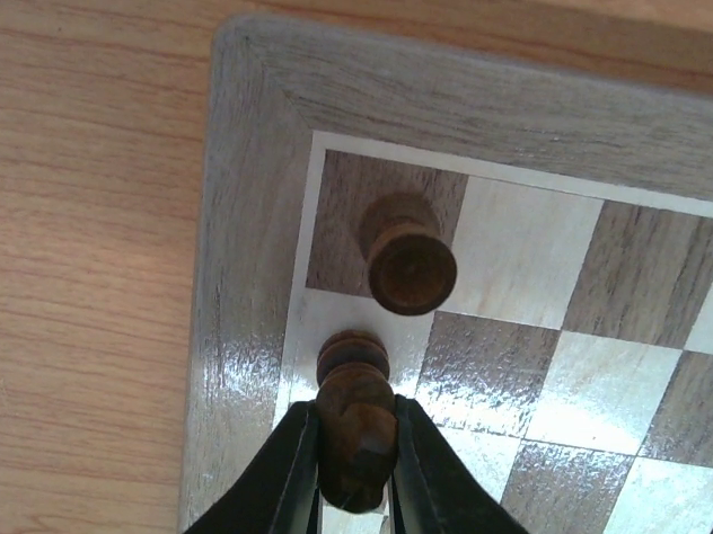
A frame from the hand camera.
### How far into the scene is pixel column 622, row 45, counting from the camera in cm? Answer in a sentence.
Its depth is about 10.6 centimeters.

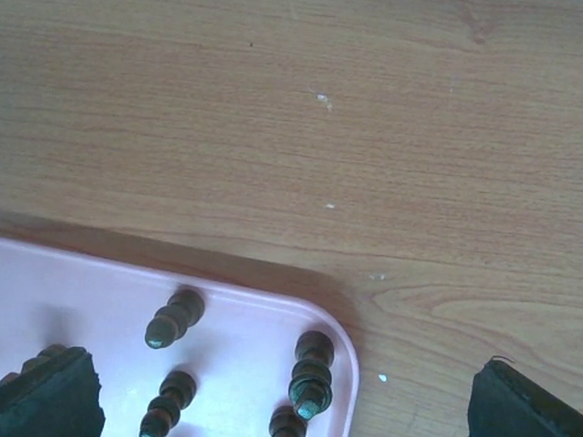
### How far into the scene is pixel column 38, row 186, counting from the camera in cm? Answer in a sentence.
Its depth is about 23.3 centimeters.

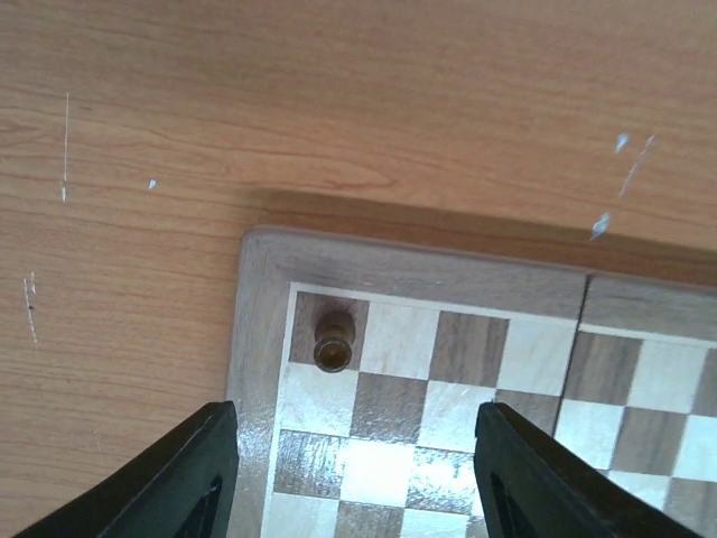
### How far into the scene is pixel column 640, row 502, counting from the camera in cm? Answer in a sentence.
Its depth is about 5.5 centimeters.

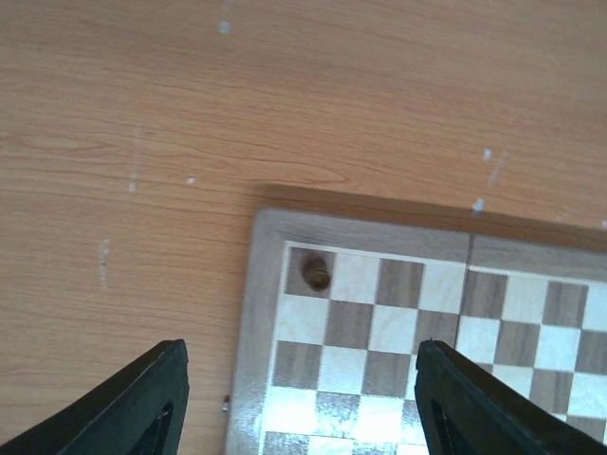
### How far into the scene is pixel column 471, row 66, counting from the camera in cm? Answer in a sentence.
Its depth is about 26.4 centimeters.

